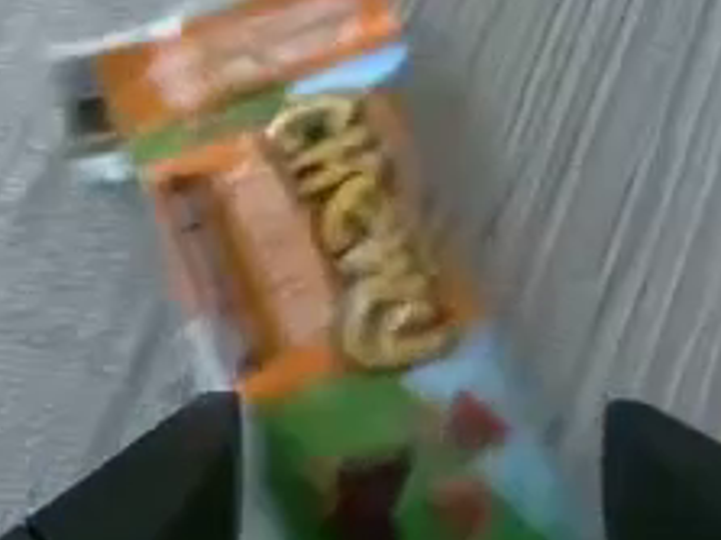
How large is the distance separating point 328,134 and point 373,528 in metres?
0.044

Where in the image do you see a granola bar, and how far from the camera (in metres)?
(334, 328), 0.113 metres

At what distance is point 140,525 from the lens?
75 millimetres

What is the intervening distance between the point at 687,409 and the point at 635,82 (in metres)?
0.043

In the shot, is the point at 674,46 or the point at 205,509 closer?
the point at 205,509

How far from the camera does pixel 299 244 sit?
4.54 inches

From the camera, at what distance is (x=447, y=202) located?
134mm

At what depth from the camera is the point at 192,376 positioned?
0.127m

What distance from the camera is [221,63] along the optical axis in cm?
12.4

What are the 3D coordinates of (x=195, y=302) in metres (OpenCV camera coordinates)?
(-0.018, 0.004, 0.116)

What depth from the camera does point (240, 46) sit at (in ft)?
0.411

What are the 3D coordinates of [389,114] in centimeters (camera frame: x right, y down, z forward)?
(0.3, -1.8, 12.0)

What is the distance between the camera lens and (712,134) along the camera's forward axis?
0.455 ft

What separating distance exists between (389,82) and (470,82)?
0.057 ft

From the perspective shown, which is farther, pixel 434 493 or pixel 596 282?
pixel 596 282

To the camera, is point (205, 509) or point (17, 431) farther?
point (17, 431)

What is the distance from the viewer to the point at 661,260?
0.134 meters
